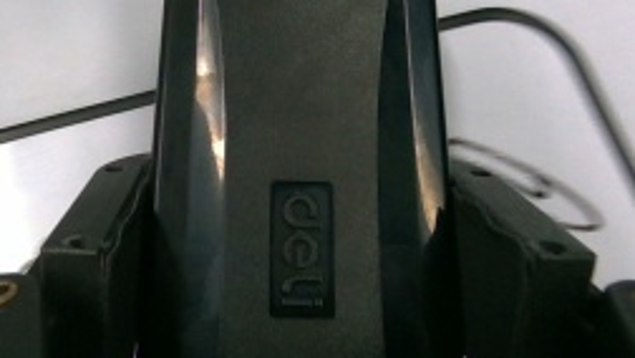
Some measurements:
From the camera's viewpoint, the farther of the surface at <316, 31> and the surface at <500, 44> is the surface at <500, 44>.
distance from the surface at <419, 81> to the surface at <500, 44> is roughly 2.5 inches
In this image, the depth of the surface at <419, 84> is roughly 3.4 inches.
The surface at <273, 235> has a depth from the camera of 3.0 inches.
The surface at <192, 235> is at a depth of 3.0 inches.
Relative to the camera, the surface at <419, 81> sits at a depth of 3.4 inches.
The Euclidean distance from the surface at <406, 200> to the surface at <192, 235> measures 1.2 inches.
The real-world distance between the surface at <419, 84> and the surface at <316, 31> is approximately 0.7 inches.
